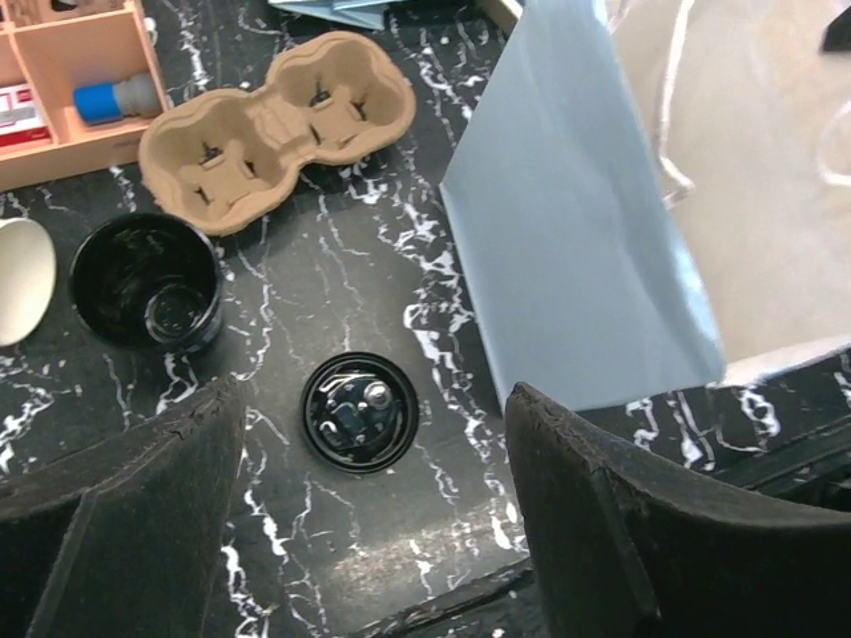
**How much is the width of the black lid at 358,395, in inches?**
Roughly 3.4 in.

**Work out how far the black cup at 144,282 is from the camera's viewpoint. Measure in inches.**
Maybe 16.2 in.

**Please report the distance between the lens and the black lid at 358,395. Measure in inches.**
The camera is 17.5 in from the black lid at 358,395.

